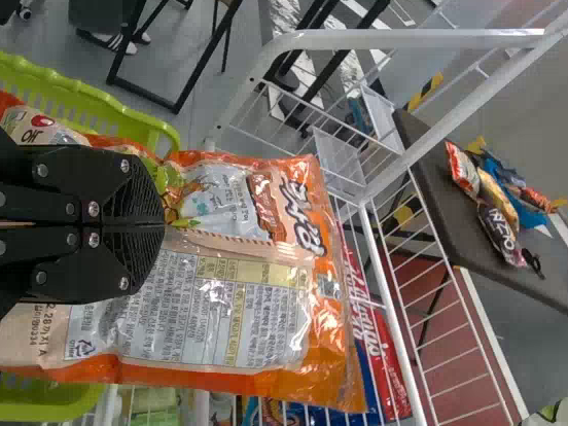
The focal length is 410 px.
| depth at the spot at <469, 198> | 1.43 m |
| estimated depth of the spot at <525, 129> | 1.89 m |
| the spot at <545, 38> z distance from camera | 0.43 m |
| the spot at <429, 89> to the spot at <545, 38> straight line | 2.11 m |
